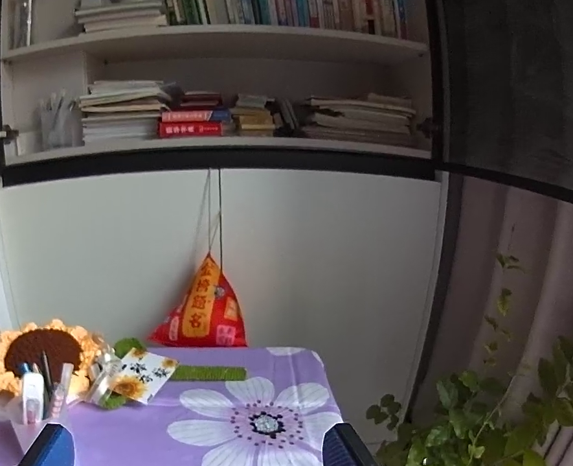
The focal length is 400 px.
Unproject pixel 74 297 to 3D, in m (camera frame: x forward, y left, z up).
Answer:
(0.833, 0.495, -0.138)

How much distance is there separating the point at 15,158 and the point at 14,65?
25.7cm

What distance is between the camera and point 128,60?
101.9 cm

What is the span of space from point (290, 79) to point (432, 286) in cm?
69.2

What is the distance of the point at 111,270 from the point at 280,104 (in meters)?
0.60

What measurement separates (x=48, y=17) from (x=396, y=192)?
0.93 meters

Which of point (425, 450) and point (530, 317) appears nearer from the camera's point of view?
point (425, 450)

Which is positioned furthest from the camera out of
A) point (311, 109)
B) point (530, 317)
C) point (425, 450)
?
point (311, 109)

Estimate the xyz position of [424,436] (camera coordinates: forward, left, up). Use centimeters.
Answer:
(60.0, -25.6, -33.0)

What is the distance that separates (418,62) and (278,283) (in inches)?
26.71

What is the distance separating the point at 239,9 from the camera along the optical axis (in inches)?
35.86

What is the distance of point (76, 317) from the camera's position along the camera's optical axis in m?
0.84

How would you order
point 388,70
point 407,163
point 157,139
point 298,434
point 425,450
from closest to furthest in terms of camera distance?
point 298,434 < point 425,450 < point 157,139 < point 407,163 < point 388,70

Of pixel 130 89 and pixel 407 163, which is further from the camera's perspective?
pixel 407 163

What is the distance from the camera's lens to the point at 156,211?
82.8 centimetres

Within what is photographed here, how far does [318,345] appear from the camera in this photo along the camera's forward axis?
962 millimetres

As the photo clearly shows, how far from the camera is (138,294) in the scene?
0.86 m

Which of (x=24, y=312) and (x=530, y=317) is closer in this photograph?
(x=530, y=317)

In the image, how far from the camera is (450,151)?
902 mm

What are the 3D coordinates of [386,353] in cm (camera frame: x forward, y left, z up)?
(100.3, -27.4, -30.3)

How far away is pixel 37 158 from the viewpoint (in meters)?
0.77

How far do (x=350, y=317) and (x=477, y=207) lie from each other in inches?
16.66

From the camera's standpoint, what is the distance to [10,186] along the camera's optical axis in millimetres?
763
